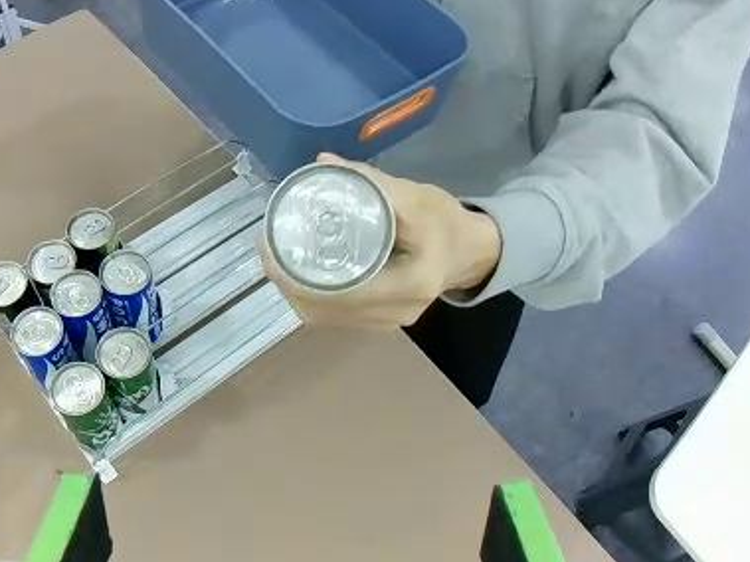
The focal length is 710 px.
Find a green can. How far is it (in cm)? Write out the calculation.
Position in the image: (80, 398)
Endpoints: (64, 420), (108, 392)
Size in pixels = sqrt((108 - 64)^2 + (420 - 392)^2) = 52 px
Real size ≈ 4.8 cm
Depth = focal length * real size / size in pixels = 710 * 4.8 / 52 = 65.5 cm
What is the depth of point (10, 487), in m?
0.714
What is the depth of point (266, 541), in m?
0.708
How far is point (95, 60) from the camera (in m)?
1.012
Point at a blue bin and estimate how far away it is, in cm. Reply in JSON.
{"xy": [309, 46], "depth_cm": 67.4}
